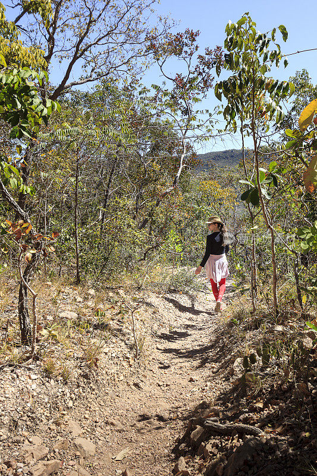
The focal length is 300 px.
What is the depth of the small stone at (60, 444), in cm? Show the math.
Edge pixels: (53, 446), (69, 446)
True size ≈ 15.0 cm
Apparent size = 69 − 53 = 16 px
Distance = focal length × true size ÷ apparent size = 300 × 15.0 ÷ 16 = 281.2 cm
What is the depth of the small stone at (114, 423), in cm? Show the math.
Edge pixels: (107, 420), (122, 428)
True size ≈ 19.5 cm
Apparent size = √((122 − 107)² + (428 − 420)²) = 17 px
Distance = focal length × true size ÷ apparent size = 300 × 19.5 ÷ 17 = 344.1 cm
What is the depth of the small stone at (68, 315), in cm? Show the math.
Edge pixels: (59, 313), (77, 317)
True size ≈ 29.3 cm
Apparent size = √((77 − 59)² + (317 − 313)²) = 18 px
Distance = focal length × true size ÷ apparent size = 300 × 29.3 ÷ 18 = 488.3 cm
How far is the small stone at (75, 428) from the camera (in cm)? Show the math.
Edge pixels: (73, 421), (73, 436)
True size ≈ 15.7 cm
Apparent size = 436 − 421 = 15 px
Distance = focal length × true size ÷ apparent size = 300 × 15.7 ÷ 15 = 314.0 cm
